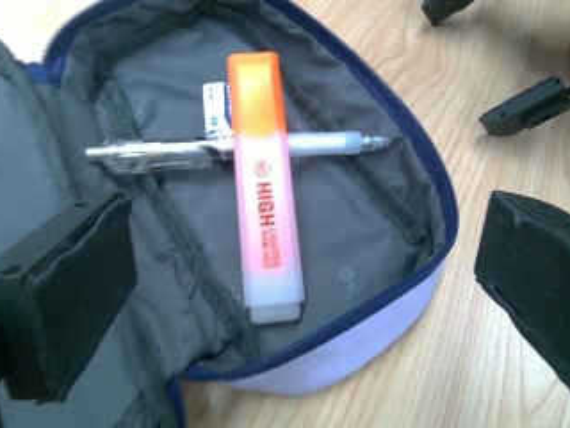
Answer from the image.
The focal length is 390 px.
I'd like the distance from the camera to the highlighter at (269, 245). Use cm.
About 16.2 centimeters.

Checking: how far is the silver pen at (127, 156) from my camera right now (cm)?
That's 18.2 centimeters.

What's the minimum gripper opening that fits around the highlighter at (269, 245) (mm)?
Around 23 millimeters, I'd say.

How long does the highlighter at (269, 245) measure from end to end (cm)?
12.0 centimeters, roughly.

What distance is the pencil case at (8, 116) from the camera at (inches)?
It's roughly 6.8 inches from the lens.

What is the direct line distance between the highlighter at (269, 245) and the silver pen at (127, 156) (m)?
Close to 0.082 meters.

